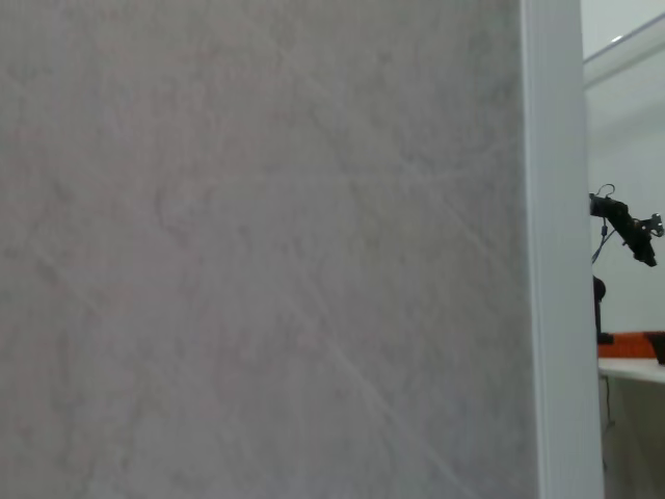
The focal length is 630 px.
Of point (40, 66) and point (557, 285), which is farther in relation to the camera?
point (557, 285)

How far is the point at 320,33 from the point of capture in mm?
529

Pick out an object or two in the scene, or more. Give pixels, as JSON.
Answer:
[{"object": "black stand", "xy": [623, 222]}]

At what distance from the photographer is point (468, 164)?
1.800 ft

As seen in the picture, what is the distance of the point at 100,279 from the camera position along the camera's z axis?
0.465 meters

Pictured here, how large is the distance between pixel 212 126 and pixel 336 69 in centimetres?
11.6

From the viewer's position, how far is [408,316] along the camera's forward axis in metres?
0.520

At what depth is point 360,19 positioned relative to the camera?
540 mm

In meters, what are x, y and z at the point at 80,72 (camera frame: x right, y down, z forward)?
(-0.195, -0.134, 0.478)

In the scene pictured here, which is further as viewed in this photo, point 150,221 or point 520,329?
point 520,329

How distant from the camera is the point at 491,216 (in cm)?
54.9

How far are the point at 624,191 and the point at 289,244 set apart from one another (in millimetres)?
2505

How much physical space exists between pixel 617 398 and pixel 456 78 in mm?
2368

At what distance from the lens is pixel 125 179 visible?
0.478 meters

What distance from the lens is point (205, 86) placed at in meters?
0.501

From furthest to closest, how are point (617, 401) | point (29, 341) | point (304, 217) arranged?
point (617, 401)
point (304, 217)
point (29, 341)

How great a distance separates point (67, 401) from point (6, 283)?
0.094 m

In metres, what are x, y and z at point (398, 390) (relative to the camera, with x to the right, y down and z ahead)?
(0.048, 0.113, 0.511)
